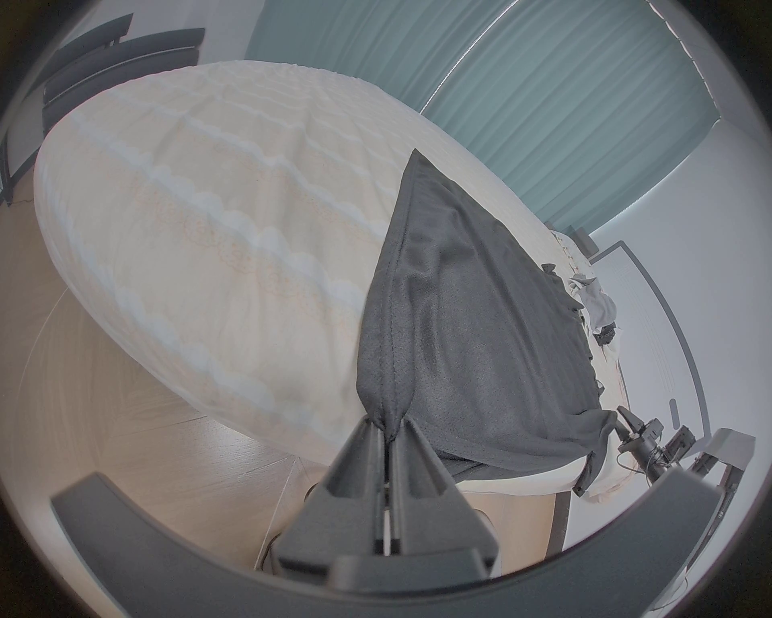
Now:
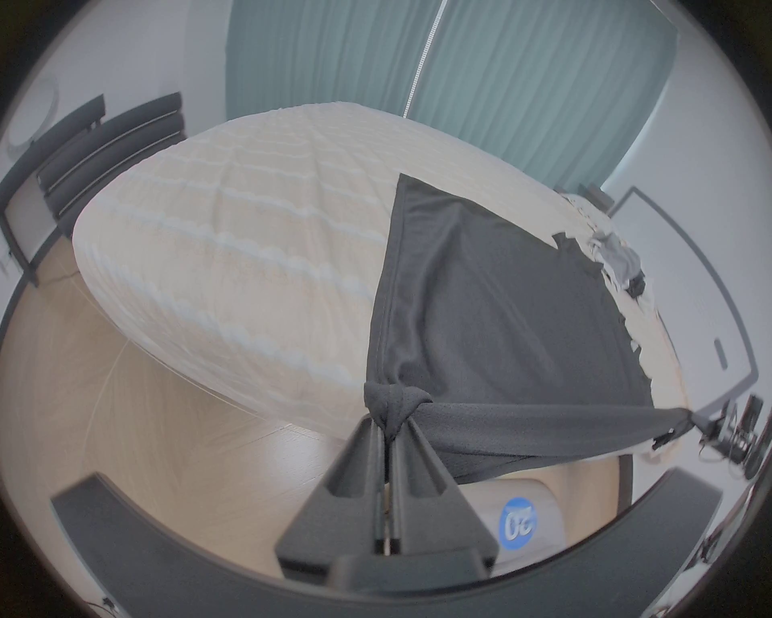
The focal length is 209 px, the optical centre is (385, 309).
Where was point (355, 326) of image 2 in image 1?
[290, 328]
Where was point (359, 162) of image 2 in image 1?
[358, 132]
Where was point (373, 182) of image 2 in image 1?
[369, 154]
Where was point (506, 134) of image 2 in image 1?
[513, 159]
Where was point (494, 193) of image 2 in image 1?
[493, 208]
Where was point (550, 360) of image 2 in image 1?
[528, 406]
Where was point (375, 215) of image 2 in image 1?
[360, 188]
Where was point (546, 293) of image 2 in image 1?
[532, 326]
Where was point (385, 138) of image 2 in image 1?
[395, 122]
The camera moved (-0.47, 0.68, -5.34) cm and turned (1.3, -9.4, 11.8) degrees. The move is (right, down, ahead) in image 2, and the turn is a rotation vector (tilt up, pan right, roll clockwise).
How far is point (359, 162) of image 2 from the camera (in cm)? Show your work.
In image 1: (358, 132)
Lens distortion: too large to triangulate
Depth ≈ 32.7 cm
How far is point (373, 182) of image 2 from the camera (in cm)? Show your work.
In image 1: (369, 154)
Lens distortion: too large to triangulate
Depth ≈ 29.5 cm
